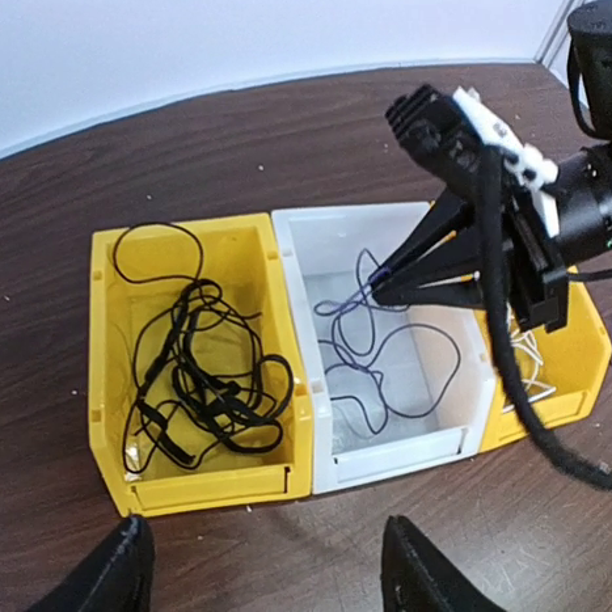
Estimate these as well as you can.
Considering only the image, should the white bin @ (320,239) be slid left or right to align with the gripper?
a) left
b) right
a
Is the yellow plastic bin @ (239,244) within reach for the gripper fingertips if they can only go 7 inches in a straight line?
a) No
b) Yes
a
